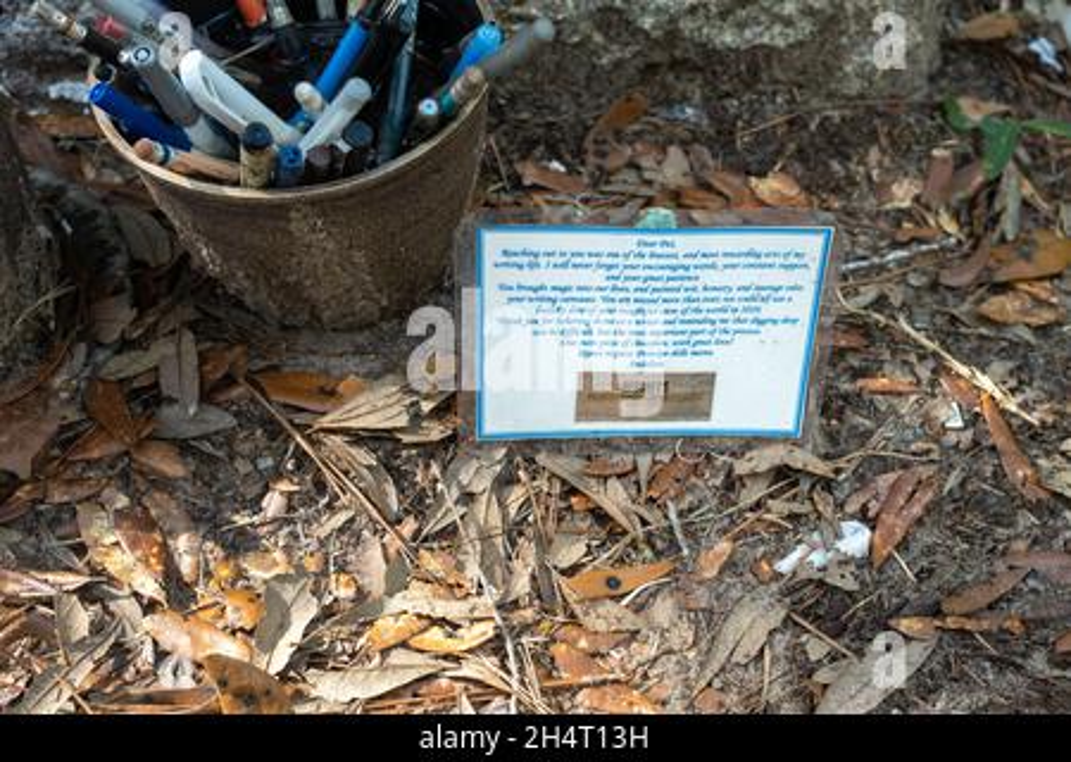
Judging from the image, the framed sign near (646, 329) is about 16 centimetres long.
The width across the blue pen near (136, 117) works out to 1 centimetre.
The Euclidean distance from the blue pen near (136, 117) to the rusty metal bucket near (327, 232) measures 9 centimetres.
